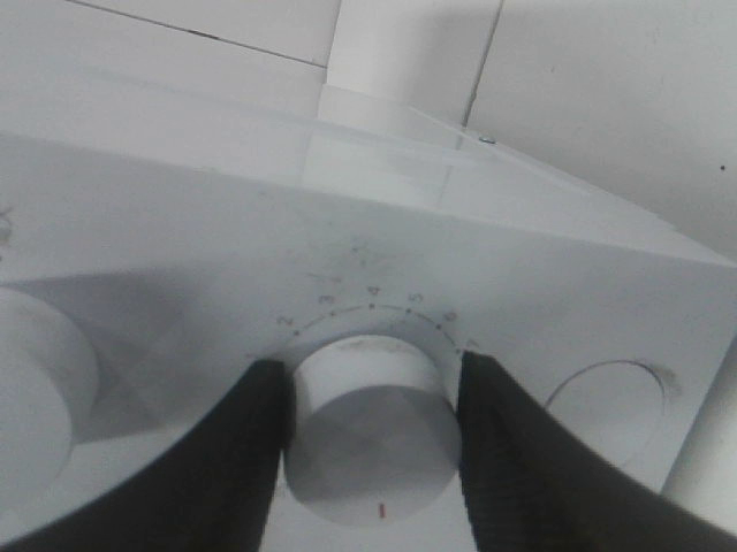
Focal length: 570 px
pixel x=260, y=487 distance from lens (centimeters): 9.8
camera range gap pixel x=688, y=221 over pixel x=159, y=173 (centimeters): 8.6
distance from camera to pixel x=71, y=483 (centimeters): 12.2
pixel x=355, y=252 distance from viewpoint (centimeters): 11.8
